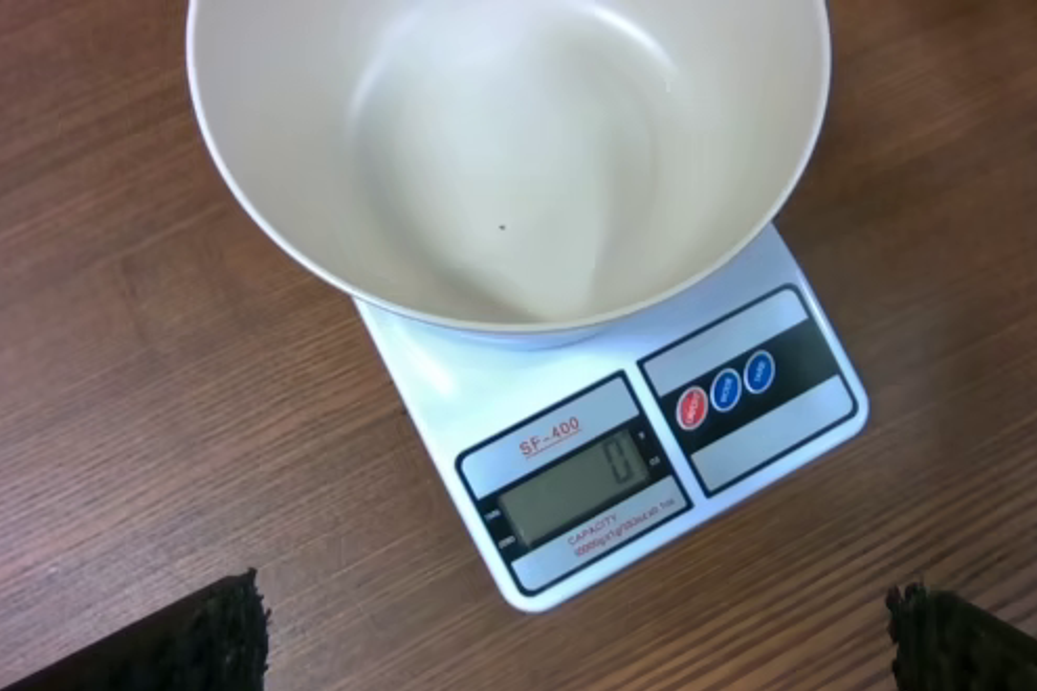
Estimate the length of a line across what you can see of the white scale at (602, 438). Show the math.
Physical span ≈ 15.1 cm
Opposite edges: (437, 465), (803, 274)
Span in the image = √((803 - 437)² + (465 - 274)²) = 413 px
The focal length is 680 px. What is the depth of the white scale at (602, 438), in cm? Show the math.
Depth = focal length · physical span / span in the image = 680 · 15.1 / 413 = 24.9 cm
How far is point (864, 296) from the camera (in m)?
0.280
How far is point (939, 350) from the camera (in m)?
0.278
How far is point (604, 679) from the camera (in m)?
0.247
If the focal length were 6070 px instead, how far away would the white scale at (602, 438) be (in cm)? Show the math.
Depth = focal length · physical span / span in the image = 6070 · 15.1 / 413 = 221.9 cm
